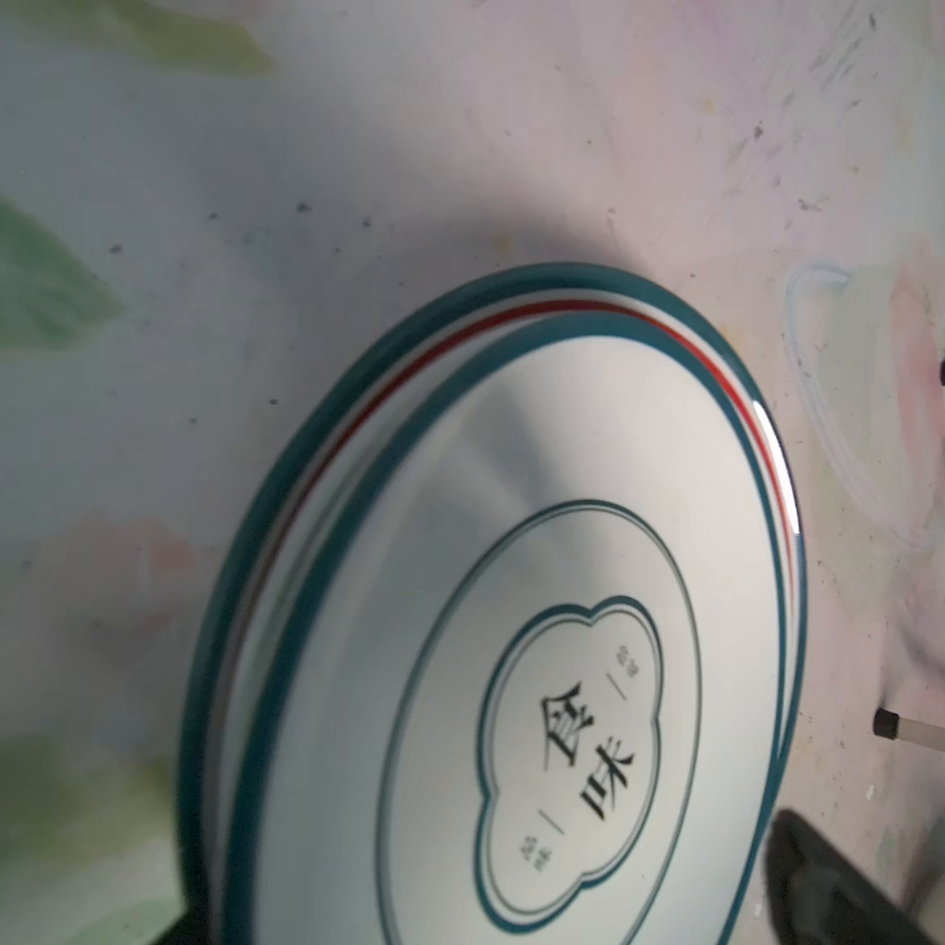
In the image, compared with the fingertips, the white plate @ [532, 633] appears higher.
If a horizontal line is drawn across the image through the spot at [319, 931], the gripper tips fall above it.
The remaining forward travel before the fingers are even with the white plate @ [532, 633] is 53 mm.
